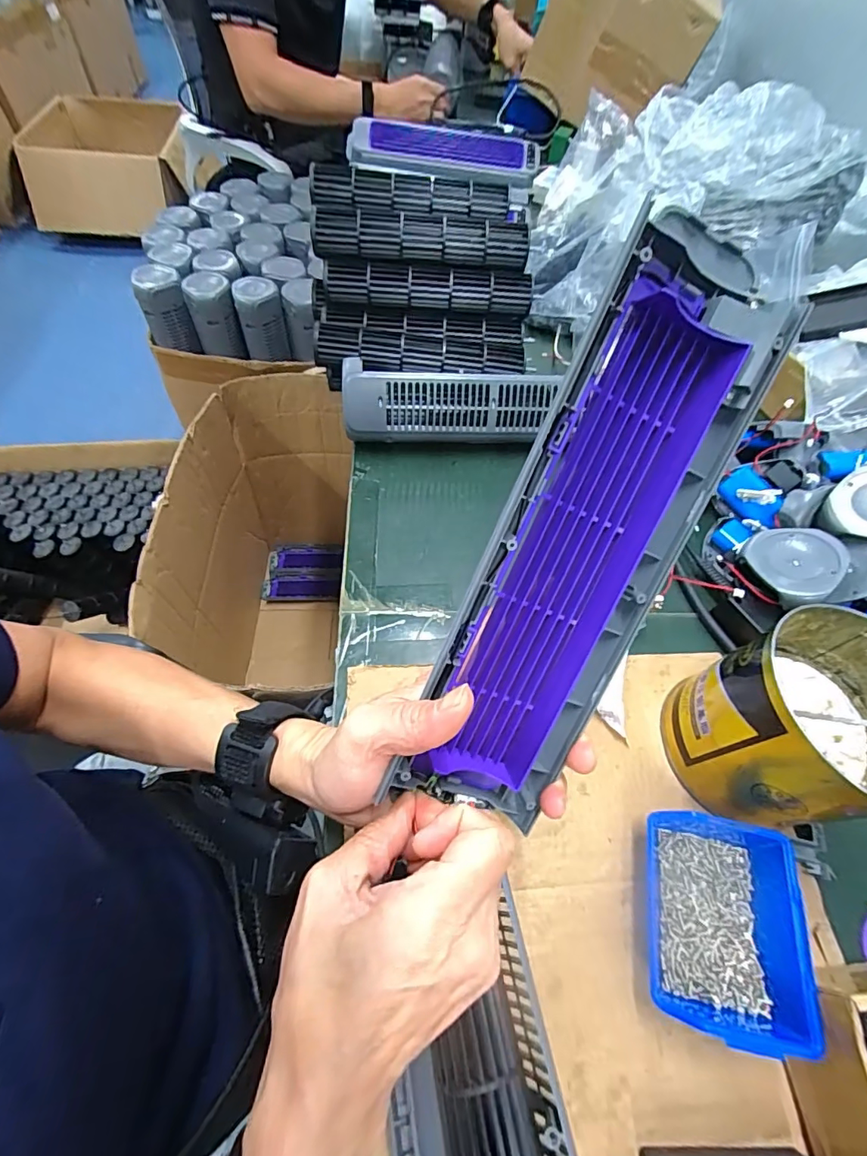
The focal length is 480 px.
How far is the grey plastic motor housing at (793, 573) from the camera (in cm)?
42.5
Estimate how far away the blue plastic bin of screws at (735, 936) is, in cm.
29.6
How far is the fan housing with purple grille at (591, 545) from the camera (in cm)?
21.3
